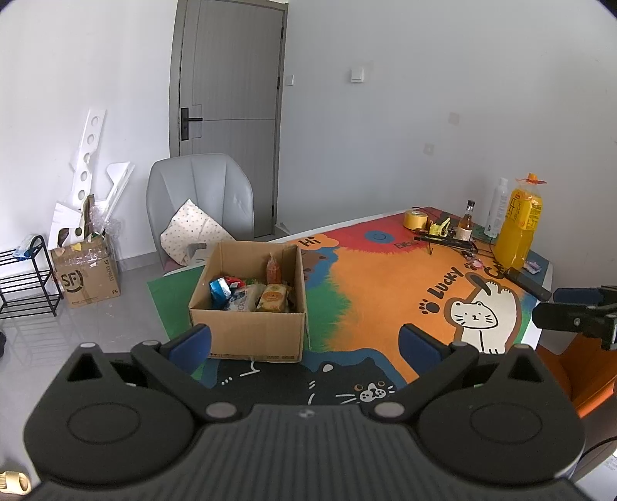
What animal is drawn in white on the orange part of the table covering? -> A cat
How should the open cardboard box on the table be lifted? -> Support it from both sides and keep it level so the things inside don't spill out.
What's the range from the camera to the grey chair at pixel [201, 204]? Answer in a sentence. -> Judging by eye, the grey chair at pixel [201, 204] is 119.7 cm from the camera.
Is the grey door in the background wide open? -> No, it's shut
What's the depth of the colourful cat mat at pixel [386, 293] in this frame? Answer in a sentence. -> The colourful cat mat at pixel [386, 293] is at a depth of 58.7 cm.
